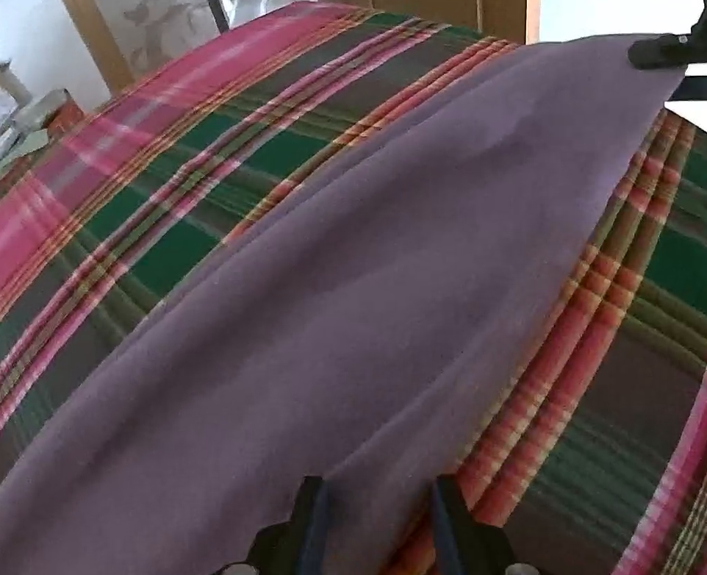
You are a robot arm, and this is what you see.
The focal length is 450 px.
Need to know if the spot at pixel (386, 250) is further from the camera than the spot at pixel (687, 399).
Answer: yes
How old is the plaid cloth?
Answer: Can't tell from the photo.
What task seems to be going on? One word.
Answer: Folding
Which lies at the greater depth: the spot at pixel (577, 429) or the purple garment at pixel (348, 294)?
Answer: The purple garment at pixel (348, 294) is farther.
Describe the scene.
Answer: A piece of plain purple fabric lies stretched across a surface covered with a plaid cloth in pink, green, red and dark tones. Black gripper fingers are at the bottom edge, and another black gripper or clamp holds the fabric's corner at the upper right. Some clutter and wooden parts are visible in the background.
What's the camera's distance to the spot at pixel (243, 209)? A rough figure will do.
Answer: Close to 0.21 m.
